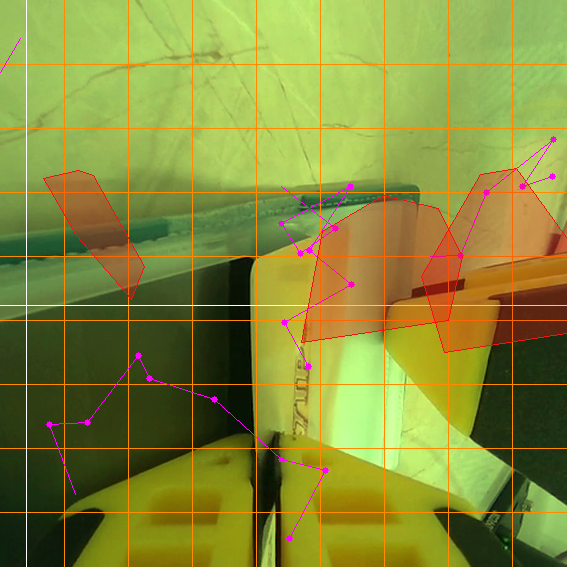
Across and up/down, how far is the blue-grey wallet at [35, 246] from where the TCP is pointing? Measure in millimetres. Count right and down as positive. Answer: (-35, -48)
